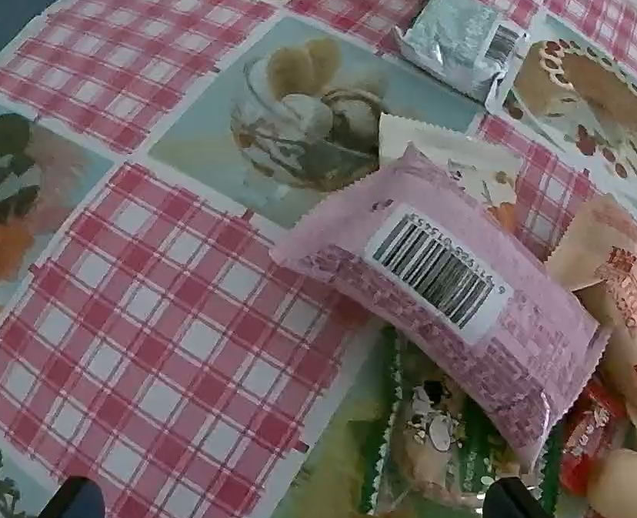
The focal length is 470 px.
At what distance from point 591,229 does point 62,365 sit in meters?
0.209

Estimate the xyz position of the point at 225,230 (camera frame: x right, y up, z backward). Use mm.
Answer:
(-35, 11, -179)

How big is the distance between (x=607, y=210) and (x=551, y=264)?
0.044 meters

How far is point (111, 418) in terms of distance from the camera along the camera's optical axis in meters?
0.147

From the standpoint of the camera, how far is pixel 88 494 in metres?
0.084

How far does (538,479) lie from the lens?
142 mm

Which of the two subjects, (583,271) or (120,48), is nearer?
(583,271)

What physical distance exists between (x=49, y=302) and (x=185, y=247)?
5.8 cm

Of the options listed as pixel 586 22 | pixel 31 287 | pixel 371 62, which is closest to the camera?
pixel 31 287

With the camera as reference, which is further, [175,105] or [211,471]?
[175,105]

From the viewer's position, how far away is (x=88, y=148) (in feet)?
0.620

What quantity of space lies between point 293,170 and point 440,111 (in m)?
0.081

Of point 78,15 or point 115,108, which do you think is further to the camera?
point 78,15

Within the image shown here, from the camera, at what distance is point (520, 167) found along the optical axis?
211 millimetres

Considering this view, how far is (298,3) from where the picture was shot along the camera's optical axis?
23.9 cm

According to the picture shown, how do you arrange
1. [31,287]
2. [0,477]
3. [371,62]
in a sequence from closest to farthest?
[0,477], [31,287], [371,62]

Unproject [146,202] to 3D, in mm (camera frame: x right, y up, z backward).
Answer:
(-68, 24, -181)

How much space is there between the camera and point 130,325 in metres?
0.161

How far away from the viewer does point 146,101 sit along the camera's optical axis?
0.202 metres

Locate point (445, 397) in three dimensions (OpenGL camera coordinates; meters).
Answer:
(0.041, -0.043, -0.143)

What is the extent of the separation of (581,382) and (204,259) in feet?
0.463

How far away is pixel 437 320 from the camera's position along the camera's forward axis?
0.121 metres
